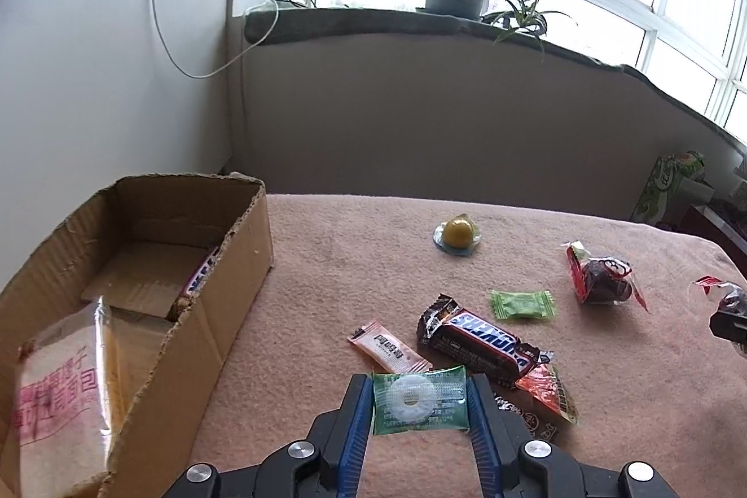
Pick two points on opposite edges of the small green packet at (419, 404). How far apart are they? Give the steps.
Physical size ≈ 2.0 cm
Opposite edges: (417, 373), (421, 430)
Size in the image = √((421 - 417)² + (430 - 373)²) = 57 px
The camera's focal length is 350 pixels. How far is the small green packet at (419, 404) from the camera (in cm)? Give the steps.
Distance from the camera = focal length × physical size / size in the image = 350 × 2.0 / 57 = 12.3 cm
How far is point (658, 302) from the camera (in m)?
0.277
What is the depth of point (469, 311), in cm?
23.5
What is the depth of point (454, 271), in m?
0.261
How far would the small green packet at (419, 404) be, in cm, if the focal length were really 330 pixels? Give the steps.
Distance from the camera = focal length × physical size / size in the image = 330 × 2.0 / 57 = 11.6 cm
